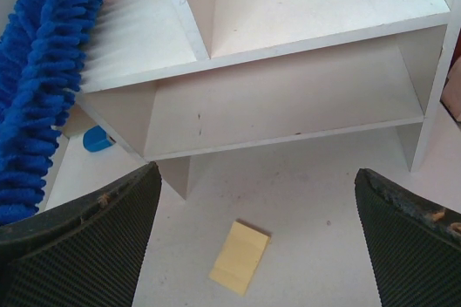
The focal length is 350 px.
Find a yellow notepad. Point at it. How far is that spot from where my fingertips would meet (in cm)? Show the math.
Where the fingertips would meet: at (257, 174), depth ≈ 14.9 cm
Yellow notepad: at (246, 243), depth ≈ 43.4 cm
Forward = object depth - fingertip depth = 43.4 - 14.9 = 28.5 cm
Right of the fingertips ≈ -1.8 cm
Down from the fingertips ≈ 12.1 cm
Distance = √(forward² + right² + down²) = √(28.5² + (-1.8)² + 12.1²) = 31.0 cm
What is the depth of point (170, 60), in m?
0.286
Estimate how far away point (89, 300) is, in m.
0.089
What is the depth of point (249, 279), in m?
0.413
